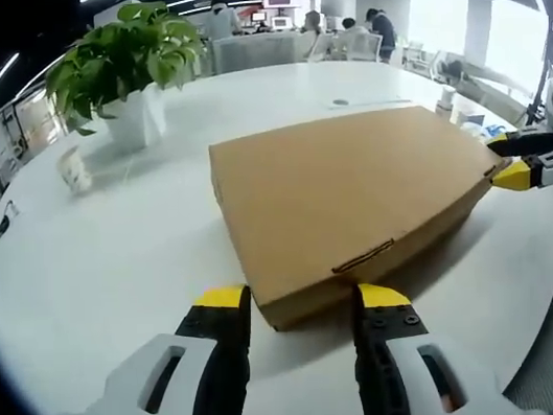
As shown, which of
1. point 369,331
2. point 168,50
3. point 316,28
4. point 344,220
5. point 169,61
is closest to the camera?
point 369,331

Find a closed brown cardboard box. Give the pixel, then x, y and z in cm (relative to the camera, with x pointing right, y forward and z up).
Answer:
(355,205), at (4.8, 13.0, 0.1)

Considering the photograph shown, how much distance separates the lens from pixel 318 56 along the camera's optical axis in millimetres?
2207

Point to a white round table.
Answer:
(110, 262)

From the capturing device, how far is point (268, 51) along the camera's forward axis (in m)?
0.899

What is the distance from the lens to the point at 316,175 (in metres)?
0.151

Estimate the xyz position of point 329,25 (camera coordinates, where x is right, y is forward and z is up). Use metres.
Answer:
(0.823, 2.708, 3.042)

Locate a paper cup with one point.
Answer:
(75, 170)

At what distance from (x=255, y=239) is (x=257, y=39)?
1097mm

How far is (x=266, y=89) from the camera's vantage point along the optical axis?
0.596 metres

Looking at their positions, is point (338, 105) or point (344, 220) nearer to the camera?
point (344, 220)

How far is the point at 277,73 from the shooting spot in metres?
0.745

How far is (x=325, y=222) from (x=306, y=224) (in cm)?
1.1

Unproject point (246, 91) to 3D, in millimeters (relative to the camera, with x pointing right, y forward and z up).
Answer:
(-97, 593, 343)

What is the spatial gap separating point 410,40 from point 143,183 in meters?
5.465

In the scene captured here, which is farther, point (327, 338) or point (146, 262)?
point (146, 262)

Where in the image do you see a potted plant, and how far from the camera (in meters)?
(125, 69), 0.266 meters

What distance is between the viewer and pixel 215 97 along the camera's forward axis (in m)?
0.585

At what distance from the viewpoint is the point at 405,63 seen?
308.6cm

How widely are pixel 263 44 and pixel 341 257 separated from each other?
111.8 centimetres

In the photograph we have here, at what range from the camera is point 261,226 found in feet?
0.412
